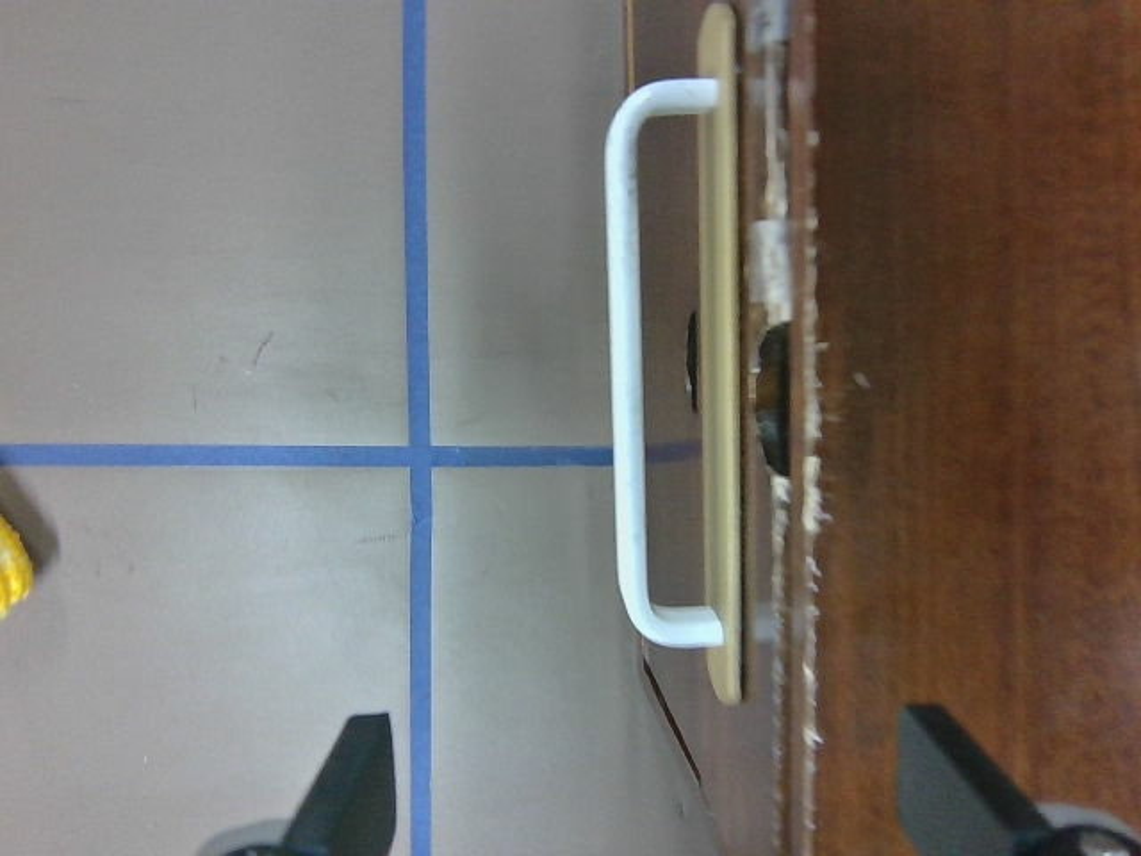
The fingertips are 24.7cm off the table.
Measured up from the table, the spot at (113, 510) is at 0.0cm.
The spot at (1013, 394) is 20.8cm above the table.
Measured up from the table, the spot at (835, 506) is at 21.0cm.
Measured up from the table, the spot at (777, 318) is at 19.6cm.
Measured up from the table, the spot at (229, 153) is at 0.0cm.
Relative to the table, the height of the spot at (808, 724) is 20.9cm.
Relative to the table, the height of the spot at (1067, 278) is 20.8cm.
